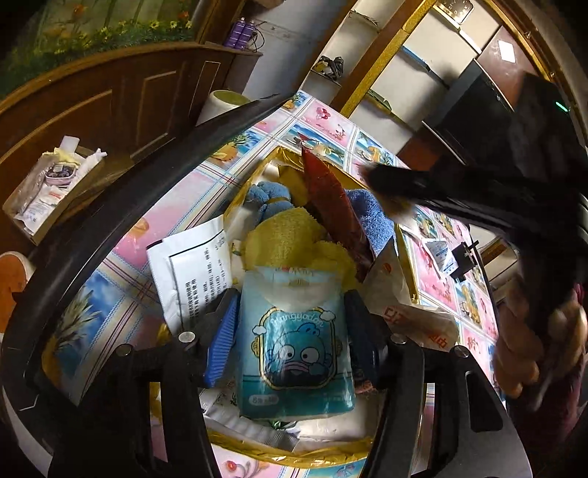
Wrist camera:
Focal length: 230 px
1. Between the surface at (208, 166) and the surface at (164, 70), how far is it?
approx. 973 millimeters
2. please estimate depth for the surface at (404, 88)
approx. 1168 millimeters
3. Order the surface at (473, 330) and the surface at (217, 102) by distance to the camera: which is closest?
the surface at (473, 330)
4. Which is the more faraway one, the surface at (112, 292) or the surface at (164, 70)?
the surface at (164, 70)
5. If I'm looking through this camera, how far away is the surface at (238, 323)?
approx. 102 millimeters
